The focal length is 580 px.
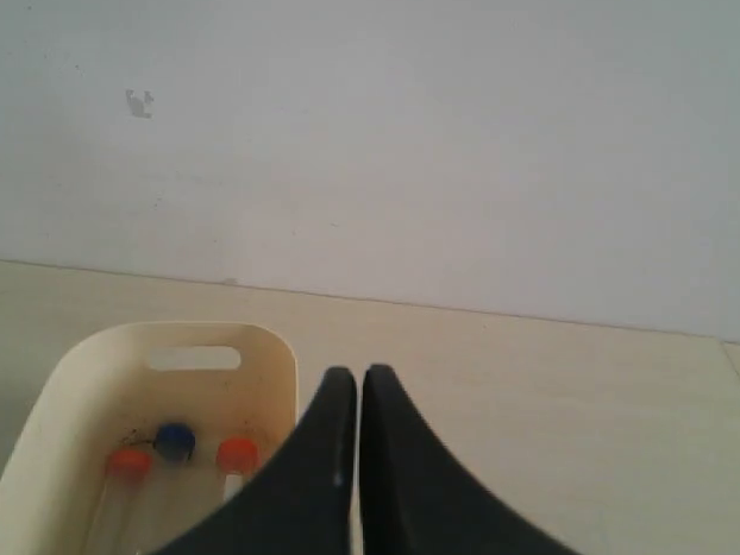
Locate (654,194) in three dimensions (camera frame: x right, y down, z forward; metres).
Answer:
(0.277, -0.081, 0.575)

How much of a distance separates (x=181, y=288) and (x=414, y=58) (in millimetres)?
394

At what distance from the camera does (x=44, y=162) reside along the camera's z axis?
622 millimetres

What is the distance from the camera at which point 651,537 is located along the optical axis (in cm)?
50.3

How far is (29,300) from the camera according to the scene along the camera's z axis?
68.2 centimetres

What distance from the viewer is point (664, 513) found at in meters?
0.520

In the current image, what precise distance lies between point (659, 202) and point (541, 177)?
11.9cm

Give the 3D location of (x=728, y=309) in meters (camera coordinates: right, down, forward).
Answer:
(0.398, 0.035, 0.663)

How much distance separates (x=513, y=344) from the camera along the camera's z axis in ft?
2.186

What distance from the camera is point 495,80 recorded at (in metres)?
0.513

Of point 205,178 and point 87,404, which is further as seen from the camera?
point 205,178

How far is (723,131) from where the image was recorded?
525 mm

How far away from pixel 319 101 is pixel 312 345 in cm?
26.3

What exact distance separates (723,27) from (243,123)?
422 millimetres

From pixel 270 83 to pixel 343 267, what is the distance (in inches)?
9.02

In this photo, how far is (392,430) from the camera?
0.090 m

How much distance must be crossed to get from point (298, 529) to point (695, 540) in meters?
0.552

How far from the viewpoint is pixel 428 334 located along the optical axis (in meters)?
0.671

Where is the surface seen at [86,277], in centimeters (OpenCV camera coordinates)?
(-34.6, 0.0, 71.8)

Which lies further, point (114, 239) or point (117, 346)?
point (114, 239)
